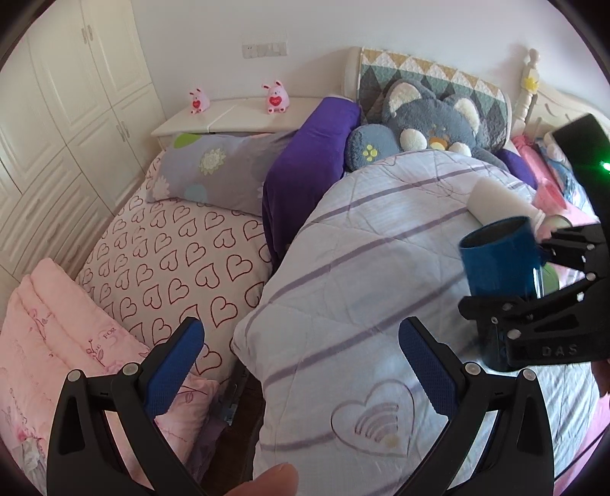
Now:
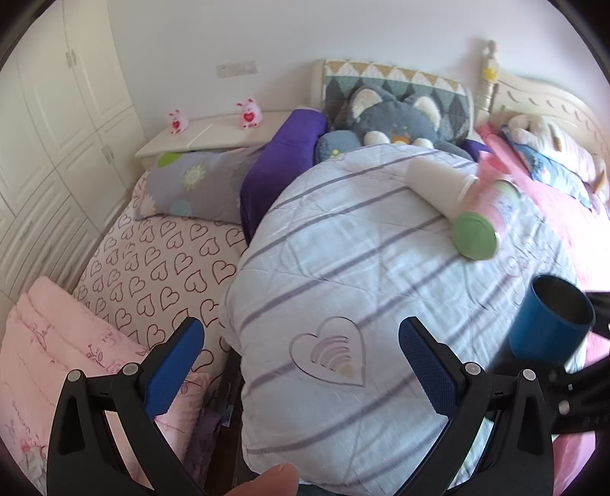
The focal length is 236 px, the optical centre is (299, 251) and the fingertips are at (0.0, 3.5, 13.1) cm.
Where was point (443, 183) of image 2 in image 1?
[505, 209]
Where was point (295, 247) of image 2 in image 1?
[341, 282]
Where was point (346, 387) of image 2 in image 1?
[388, 458]
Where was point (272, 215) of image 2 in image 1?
[312, 231]
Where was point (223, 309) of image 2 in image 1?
[241, 335]
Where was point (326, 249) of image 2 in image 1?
[380, 288]
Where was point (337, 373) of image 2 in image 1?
[381, 444]
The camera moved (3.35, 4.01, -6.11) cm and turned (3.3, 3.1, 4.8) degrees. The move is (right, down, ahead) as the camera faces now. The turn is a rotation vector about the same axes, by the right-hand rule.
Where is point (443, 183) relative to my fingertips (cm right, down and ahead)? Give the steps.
In image 1: (505, 209)
Lens distortion: too large to triangulate
Depth by eye ≈ 24.6 cm
Right of the camera ≈ 18.1 cm
Down from the camera ≈ -8.5 cm
Offset = (right, down, depth) - fingertips = (18.1, -8.5, 24.6) - (0.0, 3.5, 13.1) = (18.1, -12.0, 11.5) cm
Would the fingertips close on that exact spot? no
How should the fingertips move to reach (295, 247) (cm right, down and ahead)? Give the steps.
In image 1: (341, 282)
Lens distortion: small
With the camera's turn undone = (341, 282) rotated by (-3.3, -3.1, -4.8) degrees = (331, 293)
Parallax in y = 293 - 247 = 46 px
Pixels from centre = 293 - 251 = 42 px
Depth = (focal length × move down - pixels from centre × move ahead) / parallax = (236 × 4.01 - 42 × (-6.11)) / 46 = (946.36 - (-256.62)) / 46 = 1202.98 / 46 = 26.2 cm
Right of the camera = (x - centre x) × depth / focal length = (295 - 299) × 26.2 / 236 = -0.4 cm
Down from the camera = (y - centre y) × depth / focal length = (247 - 251) × 26.2 / 236 = -0.4 cm
Offset = (right, down, depth) - fingertips = (-0.4, -0.4, 26.2) - (0.0, 3.5, 13.1) = (-0.4, -3.9, 13.1) cm
Would the fingertips close on that exact spot? no
